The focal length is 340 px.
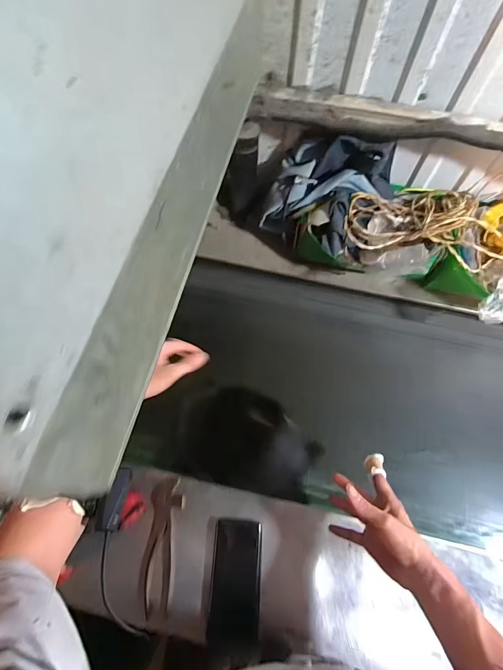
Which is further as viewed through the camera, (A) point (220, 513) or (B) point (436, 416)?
(B) point (436, 416)

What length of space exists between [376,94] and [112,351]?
709 millimetres

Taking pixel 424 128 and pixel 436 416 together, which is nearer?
pixel 424 128

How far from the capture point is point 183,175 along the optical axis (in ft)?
0.937

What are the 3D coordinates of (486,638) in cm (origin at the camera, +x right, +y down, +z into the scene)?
(25.5, 32.9, 37.0)

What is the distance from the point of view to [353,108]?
65.2 centimetres

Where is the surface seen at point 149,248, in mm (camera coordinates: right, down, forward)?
(-74, -63, 248)

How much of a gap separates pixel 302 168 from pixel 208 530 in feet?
2.461

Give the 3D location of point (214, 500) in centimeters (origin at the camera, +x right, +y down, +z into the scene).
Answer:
(-6.5, 29.4, 60.6)

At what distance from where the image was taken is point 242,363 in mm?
732

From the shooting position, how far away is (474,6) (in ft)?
1.681

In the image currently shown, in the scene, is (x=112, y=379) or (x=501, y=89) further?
(x=501, y=89)

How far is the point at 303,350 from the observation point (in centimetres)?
74.7

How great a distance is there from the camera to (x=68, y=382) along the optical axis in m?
0.177

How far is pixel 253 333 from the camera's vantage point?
2.442 ft

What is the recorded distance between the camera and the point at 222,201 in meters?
0.873

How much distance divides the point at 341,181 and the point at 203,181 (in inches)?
19.67

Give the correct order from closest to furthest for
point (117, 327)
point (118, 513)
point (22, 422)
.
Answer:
point (22, 422) → point (117, 327) → point (118, 513)

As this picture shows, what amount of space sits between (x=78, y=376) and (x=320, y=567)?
582 mm

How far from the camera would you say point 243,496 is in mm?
616

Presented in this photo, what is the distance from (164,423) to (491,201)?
2.894 feet

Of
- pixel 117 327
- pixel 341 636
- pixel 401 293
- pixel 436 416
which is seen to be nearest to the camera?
pixel 117 327

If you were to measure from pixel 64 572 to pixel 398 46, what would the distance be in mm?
1007
